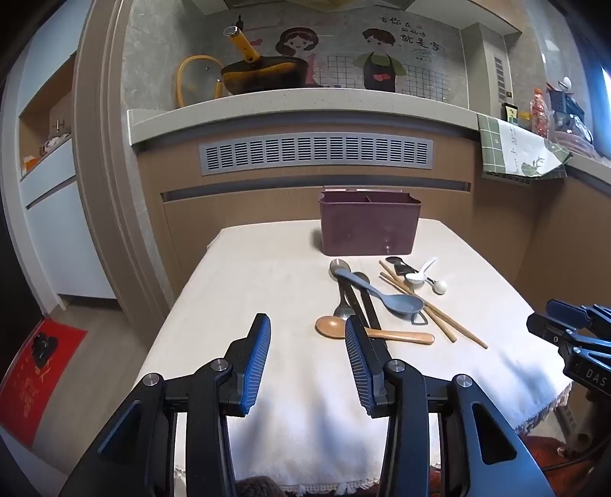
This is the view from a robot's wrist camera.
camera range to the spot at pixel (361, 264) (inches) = 16.0
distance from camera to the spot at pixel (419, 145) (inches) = 19.6
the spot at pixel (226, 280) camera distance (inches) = 15.0
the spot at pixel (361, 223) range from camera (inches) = 15.7
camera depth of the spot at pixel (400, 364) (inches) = 2.9
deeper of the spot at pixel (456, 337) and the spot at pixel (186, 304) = spot at pixel (186, 304)
